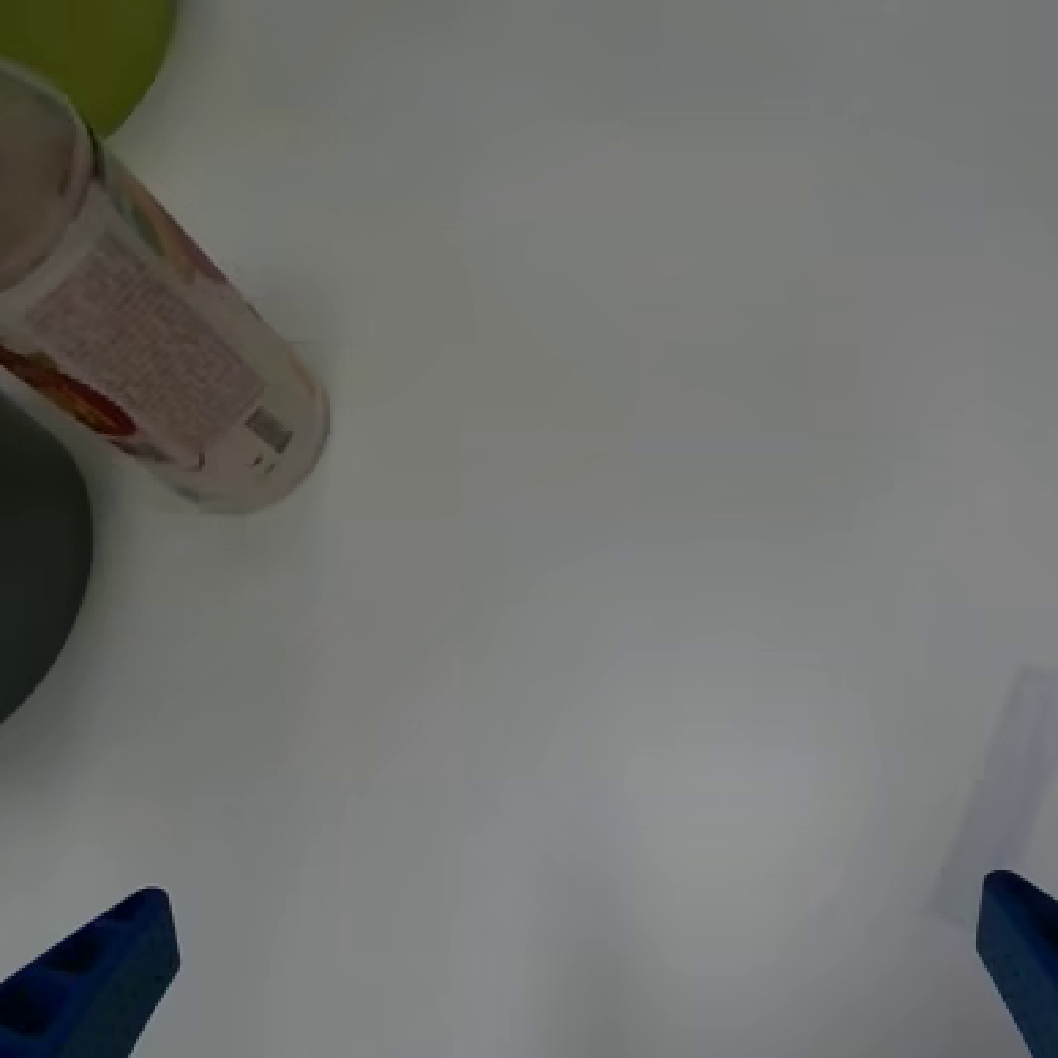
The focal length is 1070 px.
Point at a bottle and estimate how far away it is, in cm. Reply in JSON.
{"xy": [44, 252], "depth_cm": 27.1}
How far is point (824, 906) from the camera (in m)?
0.314
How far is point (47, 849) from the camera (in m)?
0.381
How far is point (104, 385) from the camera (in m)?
0.314
